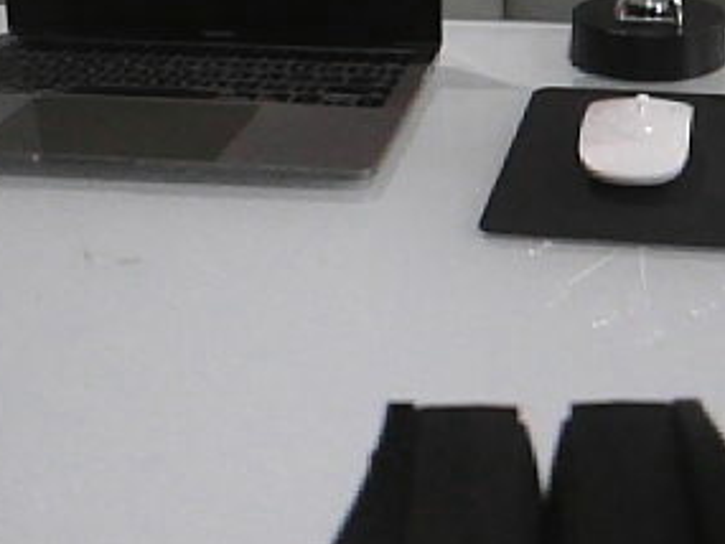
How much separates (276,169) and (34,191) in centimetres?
12.2

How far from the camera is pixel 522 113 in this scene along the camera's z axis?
0.73 m

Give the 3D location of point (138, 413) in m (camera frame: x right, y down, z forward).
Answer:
(-0.081, 0.051, 0.482)

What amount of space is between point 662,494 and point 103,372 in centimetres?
42.5

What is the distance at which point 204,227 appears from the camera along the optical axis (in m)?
0.62

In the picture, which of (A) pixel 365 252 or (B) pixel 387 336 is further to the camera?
(A) pixel 365 252

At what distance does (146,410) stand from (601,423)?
385mm

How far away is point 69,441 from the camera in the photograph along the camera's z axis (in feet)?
1.54

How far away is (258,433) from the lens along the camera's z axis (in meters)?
0.46

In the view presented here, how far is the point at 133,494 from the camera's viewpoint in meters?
0.44

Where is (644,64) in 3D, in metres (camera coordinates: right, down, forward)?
(0.176, -0.129, 0.763)

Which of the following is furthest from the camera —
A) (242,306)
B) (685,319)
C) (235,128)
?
(235,128)

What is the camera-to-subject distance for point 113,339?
0.53 metres

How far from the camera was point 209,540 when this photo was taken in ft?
1.36

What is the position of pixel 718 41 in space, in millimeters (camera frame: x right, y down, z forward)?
(227, -147, 775)

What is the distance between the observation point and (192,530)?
421 millimetres

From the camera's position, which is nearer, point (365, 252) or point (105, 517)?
point (105, 517)

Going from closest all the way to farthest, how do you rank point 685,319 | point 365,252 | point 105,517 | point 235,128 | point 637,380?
point 105,517
point 637,380
point 685,319
point 365,252
point 235,128

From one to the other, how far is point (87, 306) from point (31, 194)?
0.424 feet

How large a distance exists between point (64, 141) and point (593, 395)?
1.181ft

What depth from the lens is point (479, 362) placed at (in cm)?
49.4

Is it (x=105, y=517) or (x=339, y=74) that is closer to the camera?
(x=105, y=517)

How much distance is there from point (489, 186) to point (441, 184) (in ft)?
0.08
